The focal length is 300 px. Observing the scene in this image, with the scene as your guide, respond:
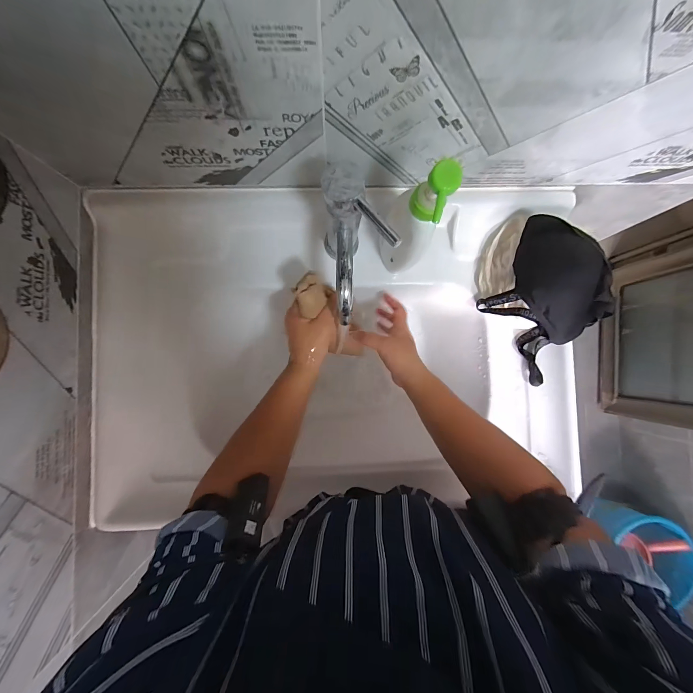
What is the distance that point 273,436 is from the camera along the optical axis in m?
0.37

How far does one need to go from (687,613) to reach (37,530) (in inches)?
74.00

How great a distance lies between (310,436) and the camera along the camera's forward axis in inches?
22.28

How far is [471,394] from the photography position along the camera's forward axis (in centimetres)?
52.0

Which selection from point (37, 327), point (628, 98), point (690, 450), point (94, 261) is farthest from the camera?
point (690, 450)

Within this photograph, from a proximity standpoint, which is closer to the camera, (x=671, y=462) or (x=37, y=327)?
(x=37, y=327)

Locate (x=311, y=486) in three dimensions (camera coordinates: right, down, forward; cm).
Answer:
(-6.3, 25.7, 55.2)

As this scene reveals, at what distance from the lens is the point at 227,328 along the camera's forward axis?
1.652 ft

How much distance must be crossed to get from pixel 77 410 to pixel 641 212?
0.97 meters

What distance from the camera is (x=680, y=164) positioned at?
406 mm

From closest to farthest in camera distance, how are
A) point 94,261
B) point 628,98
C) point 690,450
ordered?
1. point 628,98
2. point 94,261
3. point 690,450

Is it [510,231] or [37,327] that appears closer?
[37,327]

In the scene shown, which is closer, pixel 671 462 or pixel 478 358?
pixel 478 358

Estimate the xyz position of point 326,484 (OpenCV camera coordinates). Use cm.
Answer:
(-3.7, 25.3, 55.3)

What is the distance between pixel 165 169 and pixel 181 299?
0.583 feet

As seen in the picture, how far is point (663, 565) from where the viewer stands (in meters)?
1.09

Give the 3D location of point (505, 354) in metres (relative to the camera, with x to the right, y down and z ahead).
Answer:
(0.259, 0.013, 0.490)

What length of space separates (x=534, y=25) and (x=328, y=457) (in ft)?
1.93

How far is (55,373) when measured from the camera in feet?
1.22

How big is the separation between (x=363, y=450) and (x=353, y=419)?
0.06 meters

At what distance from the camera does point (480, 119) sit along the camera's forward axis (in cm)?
31.8

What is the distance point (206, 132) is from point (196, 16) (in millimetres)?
120

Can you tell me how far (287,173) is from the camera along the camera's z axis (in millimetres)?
398
